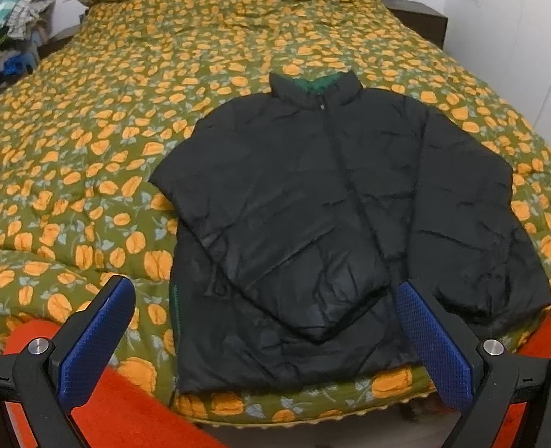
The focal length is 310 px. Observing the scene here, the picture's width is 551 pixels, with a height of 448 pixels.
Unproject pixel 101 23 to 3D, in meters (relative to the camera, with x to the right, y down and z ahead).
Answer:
(-0.930, -1.051, 1.218)

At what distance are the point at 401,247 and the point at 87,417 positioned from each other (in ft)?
1.33

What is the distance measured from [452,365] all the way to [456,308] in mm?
265

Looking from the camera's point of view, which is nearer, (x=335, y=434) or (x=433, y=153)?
(x=433, y=153)

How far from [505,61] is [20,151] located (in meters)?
2.18

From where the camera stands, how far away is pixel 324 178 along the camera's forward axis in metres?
0.48

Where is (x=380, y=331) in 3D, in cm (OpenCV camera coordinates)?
(11.2, 11.7, 30.9)

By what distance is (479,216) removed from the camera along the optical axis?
1.233 ft

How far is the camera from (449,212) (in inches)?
15.06

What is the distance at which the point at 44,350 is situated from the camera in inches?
2.63

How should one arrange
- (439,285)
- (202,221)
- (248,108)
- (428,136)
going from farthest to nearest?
(248,108), (428,136), (202,221), (439,285)

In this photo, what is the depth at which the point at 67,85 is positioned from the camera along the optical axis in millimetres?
837

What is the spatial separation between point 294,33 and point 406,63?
0.46 meters

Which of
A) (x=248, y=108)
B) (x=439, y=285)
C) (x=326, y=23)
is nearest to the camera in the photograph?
(x=439, y=285)

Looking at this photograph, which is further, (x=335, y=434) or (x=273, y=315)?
(x=335, y=434)

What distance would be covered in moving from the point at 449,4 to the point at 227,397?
2486mm

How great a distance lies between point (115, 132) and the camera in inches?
24.12

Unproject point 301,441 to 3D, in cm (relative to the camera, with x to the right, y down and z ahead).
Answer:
(6.8, 53.6, 63.0)

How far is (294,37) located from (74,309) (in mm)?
1097

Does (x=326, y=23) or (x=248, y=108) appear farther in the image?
(x=326, y=23)

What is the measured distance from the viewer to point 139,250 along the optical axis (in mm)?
426

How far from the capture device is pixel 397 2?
4.893 feet

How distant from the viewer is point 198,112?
65.7 cm
